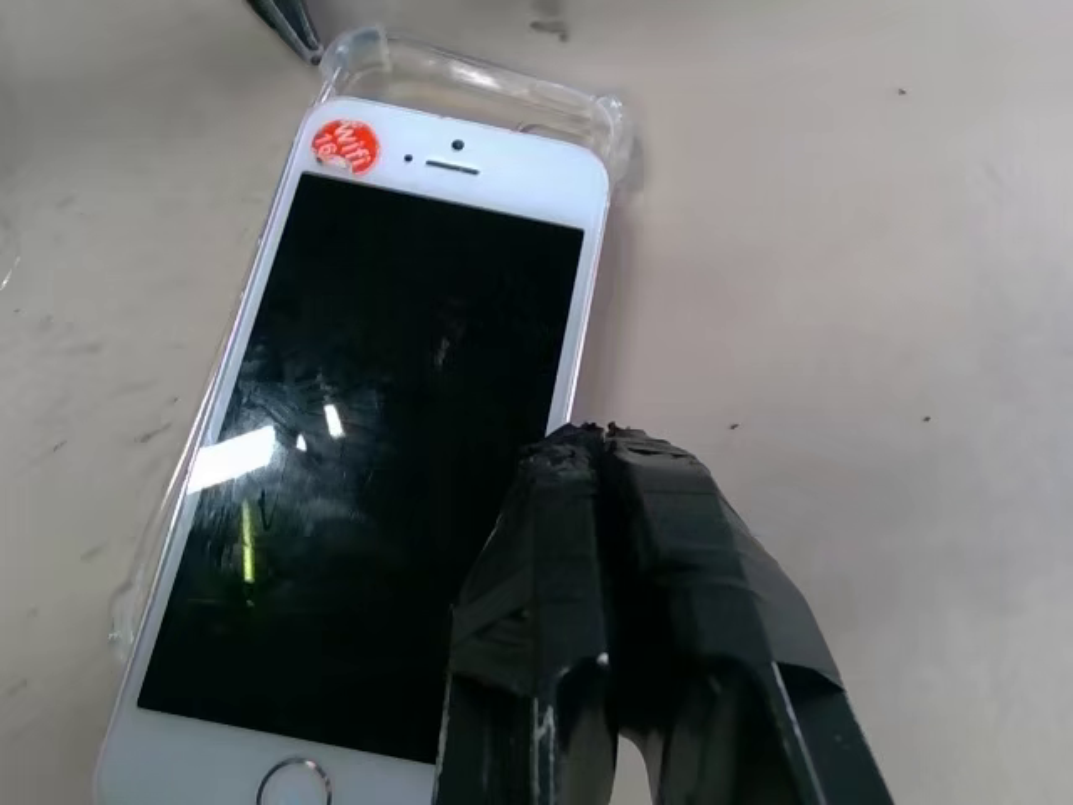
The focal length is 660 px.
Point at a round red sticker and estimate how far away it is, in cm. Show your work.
Position in the image: (344, 143)
Edge pixels: (312, 147), (378, 147)
Size in pixels = 378 − 312 = 66 px
True size ≈ 1.1 cm
Depth = focal length × true size / size in pixels = 660 × 1.1 / 66 = 11.0 cm
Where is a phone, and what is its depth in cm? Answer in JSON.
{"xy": [404, 344], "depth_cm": 10.8}
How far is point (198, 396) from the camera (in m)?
0.115
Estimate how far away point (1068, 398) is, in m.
0.123
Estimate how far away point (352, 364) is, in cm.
10.7
